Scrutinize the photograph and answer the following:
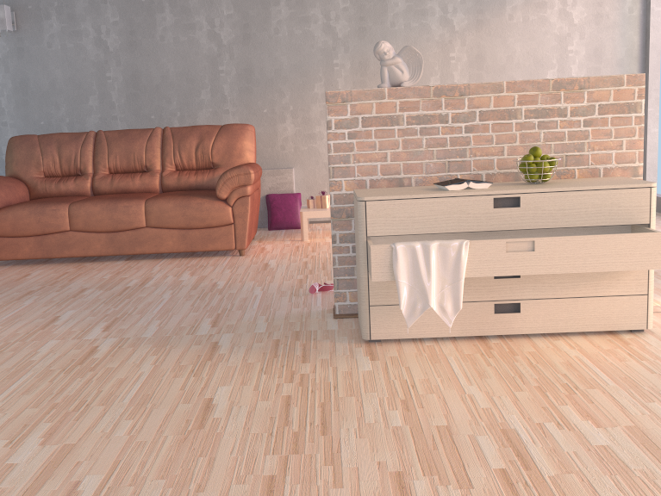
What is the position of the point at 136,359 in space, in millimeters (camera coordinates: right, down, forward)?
(-793, 457, 3084)

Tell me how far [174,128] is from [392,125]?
10.3 feet

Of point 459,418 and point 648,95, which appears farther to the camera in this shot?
point 648,95

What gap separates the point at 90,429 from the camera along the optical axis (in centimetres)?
236

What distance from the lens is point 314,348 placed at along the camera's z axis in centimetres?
315

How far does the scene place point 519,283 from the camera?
3140mm

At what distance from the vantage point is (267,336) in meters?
3.36

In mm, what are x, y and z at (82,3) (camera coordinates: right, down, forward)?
(-2266, -2239, 6893)

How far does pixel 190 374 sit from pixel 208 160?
11.4 feet

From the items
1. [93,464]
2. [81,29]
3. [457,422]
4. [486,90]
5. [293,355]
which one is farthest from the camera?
[81,29]

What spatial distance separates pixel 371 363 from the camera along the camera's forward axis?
292 cm

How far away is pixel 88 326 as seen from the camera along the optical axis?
3651mm

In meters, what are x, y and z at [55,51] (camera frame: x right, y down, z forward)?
(-2.54, -1.82, 6.96)

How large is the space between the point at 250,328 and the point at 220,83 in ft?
13.3

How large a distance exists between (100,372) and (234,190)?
2666 mm

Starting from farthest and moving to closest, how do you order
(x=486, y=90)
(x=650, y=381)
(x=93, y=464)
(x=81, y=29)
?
(x=81, y=29) > (x=486, y=90) > (x=650, y=381) > (x=93, y=464)

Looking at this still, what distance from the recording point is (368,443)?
219 cm

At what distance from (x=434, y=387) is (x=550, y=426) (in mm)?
469

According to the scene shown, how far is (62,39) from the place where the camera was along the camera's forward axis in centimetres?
694

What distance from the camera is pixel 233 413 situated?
245cm

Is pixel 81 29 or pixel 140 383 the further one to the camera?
pixel 81 29

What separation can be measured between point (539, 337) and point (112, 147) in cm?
408

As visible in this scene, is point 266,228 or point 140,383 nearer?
point 140,383
